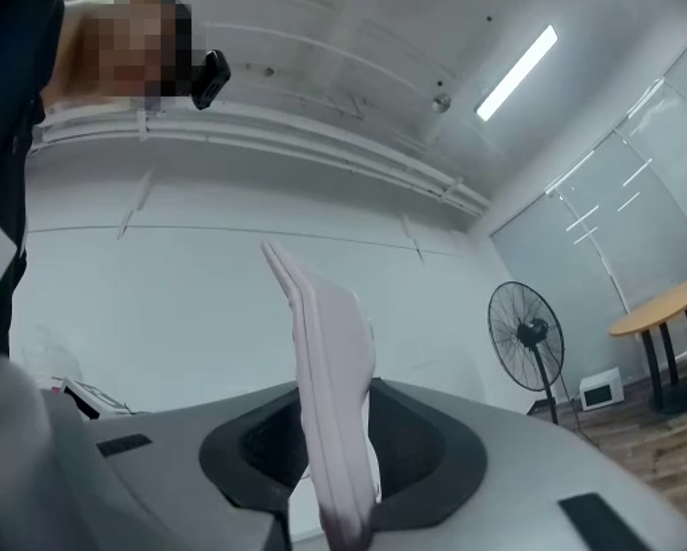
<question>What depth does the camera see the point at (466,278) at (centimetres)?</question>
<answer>210.8 centimetres</answer>
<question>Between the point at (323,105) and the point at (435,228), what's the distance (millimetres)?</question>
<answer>1869 millimetres</answer>
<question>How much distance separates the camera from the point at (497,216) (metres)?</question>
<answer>2.267 metres</answer>
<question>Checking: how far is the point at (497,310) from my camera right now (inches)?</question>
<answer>53.7 inches</answer>
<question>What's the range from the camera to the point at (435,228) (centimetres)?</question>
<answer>237.5 centimetres</answer>
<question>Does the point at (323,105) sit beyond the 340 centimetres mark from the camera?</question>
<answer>No</answer>
